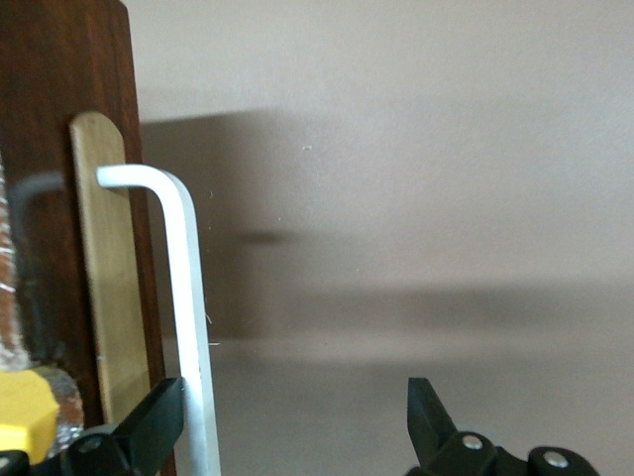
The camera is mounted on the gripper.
**Question:** How far does the spot at pixel 425,238 lie from the point of view of this shot?
**Answer:** ~27.3 cm

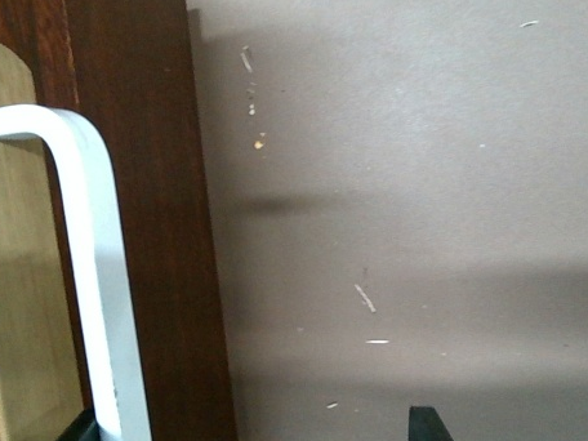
**Question:** How far does the spot at pixel 360,288 lie from the point of view of this shot?
**Answer:** ~26.0 cm

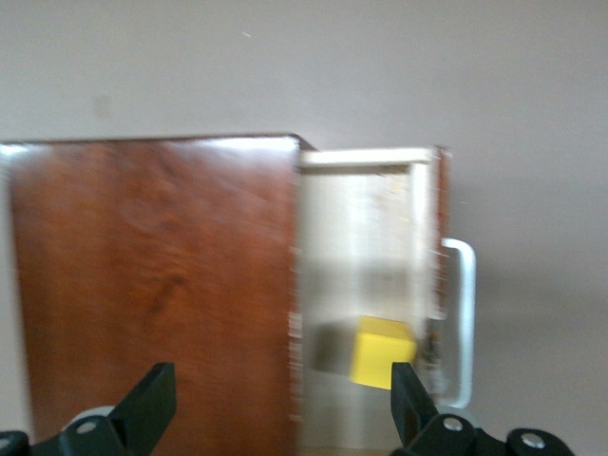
**Question:** How far does the spot at pixel 75,42 lie from the point of view of this shot?
**Answer:** ~51.1 cm

